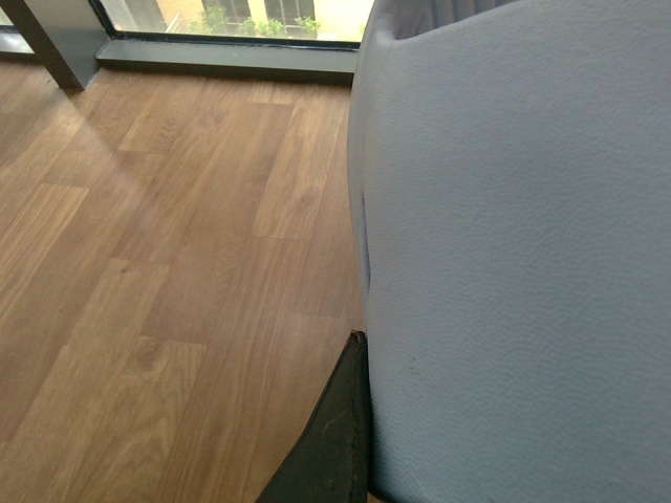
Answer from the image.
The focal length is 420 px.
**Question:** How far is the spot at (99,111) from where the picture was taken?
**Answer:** The depth is 94.5 centimeters.

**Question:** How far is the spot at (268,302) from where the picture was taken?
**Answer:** The depth is 64.0 centimeters.

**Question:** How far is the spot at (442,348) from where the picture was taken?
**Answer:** The depth is 7.1 centimeters.

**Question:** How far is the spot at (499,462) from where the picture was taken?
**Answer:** The depth is 6.4 centimeters.

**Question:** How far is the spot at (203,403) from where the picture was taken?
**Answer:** The depth is 56.4 centimeters.

